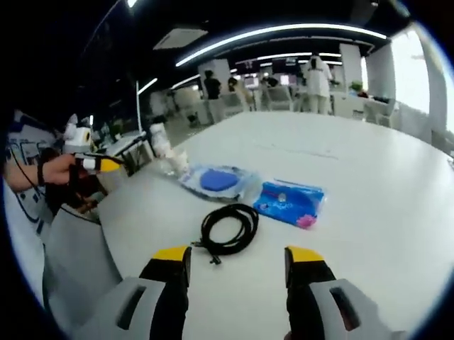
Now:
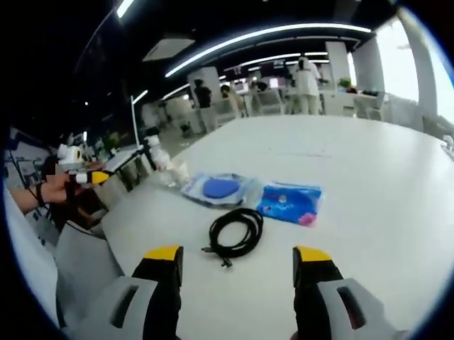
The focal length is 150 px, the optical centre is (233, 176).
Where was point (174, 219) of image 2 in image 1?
[169, 209]
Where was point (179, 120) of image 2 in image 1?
[186, 109]
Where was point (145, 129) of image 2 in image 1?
[152, 117]
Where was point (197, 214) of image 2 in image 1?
[192, 206]
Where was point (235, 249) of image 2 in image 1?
[226, 246]
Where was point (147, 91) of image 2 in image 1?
[156, 79]
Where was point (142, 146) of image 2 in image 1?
[144, 132]
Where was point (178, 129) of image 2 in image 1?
[185, 119]
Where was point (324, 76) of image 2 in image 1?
[336, 78]
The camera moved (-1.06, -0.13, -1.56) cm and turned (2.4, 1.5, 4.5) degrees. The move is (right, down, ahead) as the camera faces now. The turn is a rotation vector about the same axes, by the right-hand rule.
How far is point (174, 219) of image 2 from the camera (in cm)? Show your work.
In image 1: (169, 209)
Lens distortion: too large to triangulate
Depth ≈ 35.1 cm
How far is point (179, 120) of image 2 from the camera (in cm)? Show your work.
In image 1: (186, 109)
Lens distortion: too large to triangulate
Depth ≈ 401.9 cm
